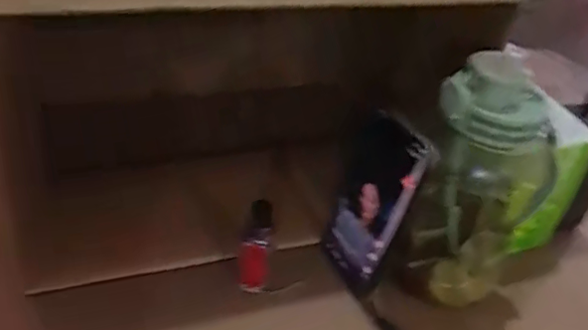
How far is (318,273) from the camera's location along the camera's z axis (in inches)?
21.09

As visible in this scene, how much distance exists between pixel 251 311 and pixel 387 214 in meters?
0.144

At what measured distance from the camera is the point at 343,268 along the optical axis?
0.542 m

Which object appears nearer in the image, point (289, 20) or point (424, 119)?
point (424, 119)

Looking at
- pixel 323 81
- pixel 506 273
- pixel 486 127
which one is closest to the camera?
pixel 486 127

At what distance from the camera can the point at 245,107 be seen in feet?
2.660

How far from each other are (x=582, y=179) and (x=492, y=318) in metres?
0.162

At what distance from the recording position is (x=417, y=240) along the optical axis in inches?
21.45

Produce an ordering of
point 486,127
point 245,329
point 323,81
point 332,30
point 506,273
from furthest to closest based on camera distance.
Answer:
point 323,81
point 332,30
point 506,273
point 245,329
point 486,127

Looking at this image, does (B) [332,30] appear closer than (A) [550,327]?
No

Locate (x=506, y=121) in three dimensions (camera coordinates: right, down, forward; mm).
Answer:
(149, -30, 420)

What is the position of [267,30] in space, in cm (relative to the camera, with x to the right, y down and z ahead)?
(-2.8, -14.5, 64.3)

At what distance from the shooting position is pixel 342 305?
52.1 centimetres

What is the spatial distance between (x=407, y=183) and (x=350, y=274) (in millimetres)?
127

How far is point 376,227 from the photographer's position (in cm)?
48.7

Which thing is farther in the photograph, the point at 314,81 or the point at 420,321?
the point at 314,81

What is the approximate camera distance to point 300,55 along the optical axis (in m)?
0.708

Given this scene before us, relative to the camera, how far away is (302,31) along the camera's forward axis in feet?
2.141

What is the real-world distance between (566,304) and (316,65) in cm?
39.0

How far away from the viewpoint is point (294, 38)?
0.665 m

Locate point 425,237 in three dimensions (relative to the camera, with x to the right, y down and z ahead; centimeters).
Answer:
(12.0, 6.6, 54.4)

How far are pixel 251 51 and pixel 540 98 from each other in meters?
0.349

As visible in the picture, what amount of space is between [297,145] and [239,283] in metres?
0.191
